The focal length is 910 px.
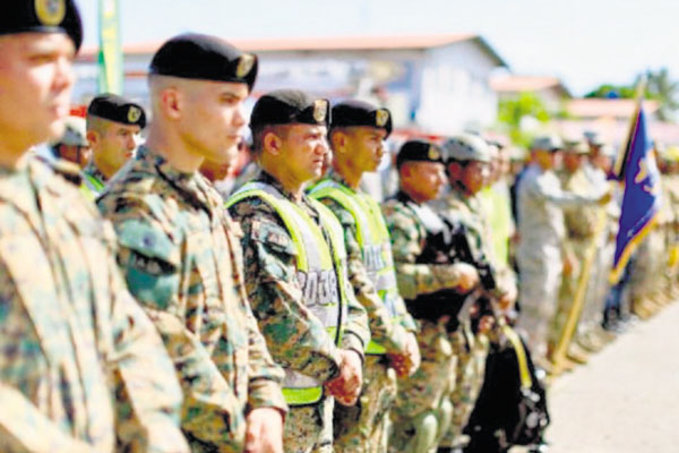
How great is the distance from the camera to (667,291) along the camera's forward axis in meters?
15.2

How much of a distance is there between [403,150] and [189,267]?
3.06 metres

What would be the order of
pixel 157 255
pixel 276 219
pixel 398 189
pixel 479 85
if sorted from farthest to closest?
1. pixel 479 85
2. pixel 398 189
3. pixel 276 219
4. pixel 157 255

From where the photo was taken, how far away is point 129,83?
12.2m

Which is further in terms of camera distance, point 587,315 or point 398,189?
point 587,315

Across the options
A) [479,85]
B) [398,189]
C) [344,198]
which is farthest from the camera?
[479,85]

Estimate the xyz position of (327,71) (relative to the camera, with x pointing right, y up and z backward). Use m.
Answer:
(-0.36, 4.74, -28.09)

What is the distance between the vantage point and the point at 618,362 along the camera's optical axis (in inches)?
371

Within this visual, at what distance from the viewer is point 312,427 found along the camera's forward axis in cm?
328

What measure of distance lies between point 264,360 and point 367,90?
14662 millimetres

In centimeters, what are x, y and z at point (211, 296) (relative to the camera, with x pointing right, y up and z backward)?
(-30, -16, -216)

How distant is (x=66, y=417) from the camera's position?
63.8 inches

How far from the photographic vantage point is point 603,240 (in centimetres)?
1025

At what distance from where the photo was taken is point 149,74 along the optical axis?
2.26 m

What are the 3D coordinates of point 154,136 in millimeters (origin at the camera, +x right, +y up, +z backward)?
(-449, 218, -2219)

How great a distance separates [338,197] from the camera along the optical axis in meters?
4.04

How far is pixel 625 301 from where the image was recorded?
12.4 metres

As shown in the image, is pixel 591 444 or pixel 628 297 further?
pixel 628 297

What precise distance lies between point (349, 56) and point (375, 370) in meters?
32.1

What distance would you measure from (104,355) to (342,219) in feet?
7.48

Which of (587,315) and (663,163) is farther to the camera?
(663,163)

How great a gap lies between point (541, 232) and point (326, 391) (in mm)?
5464

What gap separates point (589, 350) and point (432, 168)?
18.7 feet
